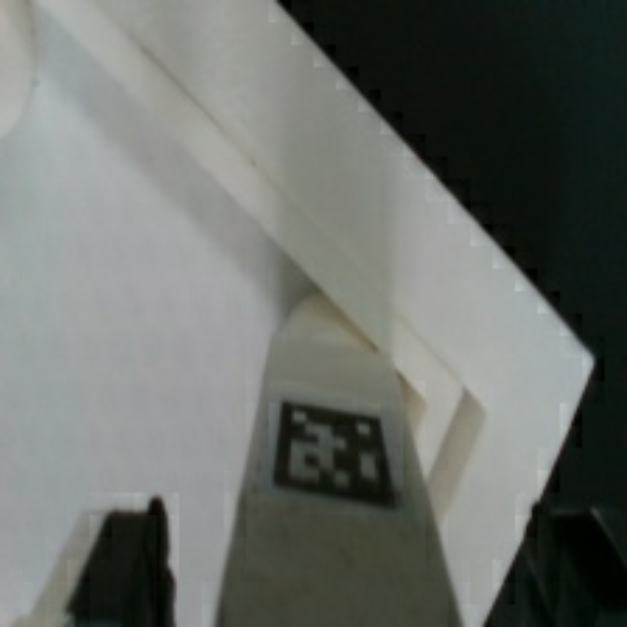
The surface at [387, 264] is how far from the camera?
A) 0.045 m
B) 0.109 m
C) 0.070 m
B) 0.109 m

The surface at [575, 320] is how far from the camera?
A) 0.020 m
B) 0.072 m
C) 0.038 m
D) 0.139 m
D) 0.139 m

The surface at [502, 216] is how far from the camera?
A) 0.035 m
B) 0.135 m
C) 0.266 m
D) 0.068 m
B) 0.135 m

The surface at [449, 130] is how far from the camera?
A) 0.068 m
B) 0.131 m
B) 0.131 m

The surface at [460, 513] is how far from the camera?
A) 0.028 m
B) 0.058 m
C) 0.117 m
C) 0.117 m

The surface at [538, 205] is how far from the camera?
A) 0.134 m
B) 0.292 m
A) 0.134 m

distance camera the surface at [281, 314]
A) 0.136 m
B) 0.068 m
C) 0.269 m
A) 0.136 m

